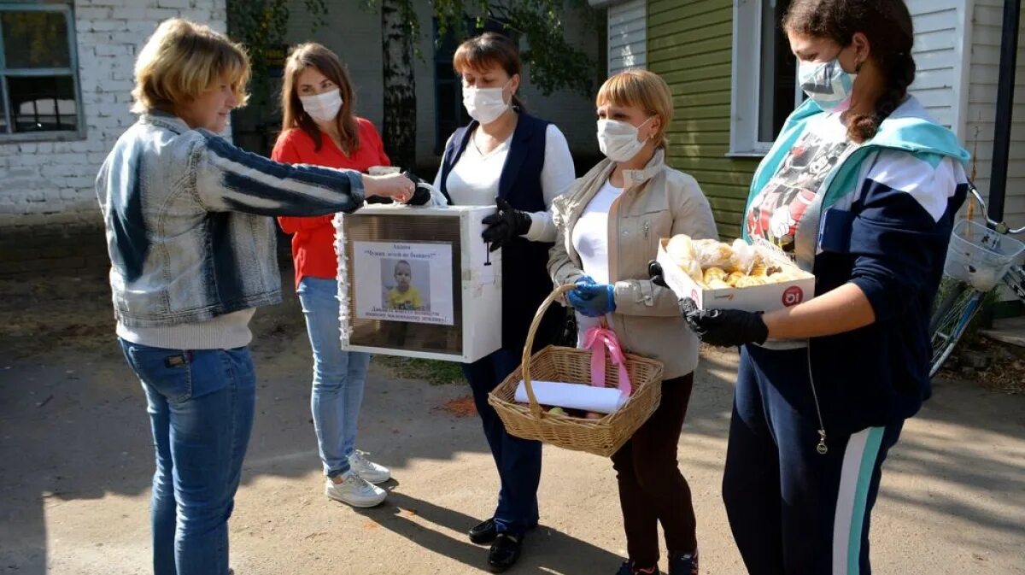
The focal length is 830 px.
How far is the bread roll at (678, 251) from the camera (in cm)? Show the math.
Endpoints: (682, 234), (682, 268)
True span ≈ 9.2 cm
Apparent span = 268 - 234 = 34 px
Depth = focal length · true span / apparent span = 830 · 9.2 / 34 = 224.6 cm
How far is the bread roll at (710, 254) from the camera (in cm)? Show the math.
Endpoints: (695, 252), (733, 252)
True span ≈ 10.0 cm
Apparent span = 733 - 695 = 38 px
Depth = focal length · true span / apparent span = 830 · 10.0 / 38 = 218.4 cm
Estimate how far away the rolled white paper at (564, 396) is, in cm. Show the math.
Endpoints: (516, 389), (625, 402)
True span ≈ 34.1 cm
Apparent span = √((625 - 516)² + (402 - 389)²) = 110 px
Depth = focal length · true span / apparent span = 830 · 34.1 / 110 = 257.3 cm
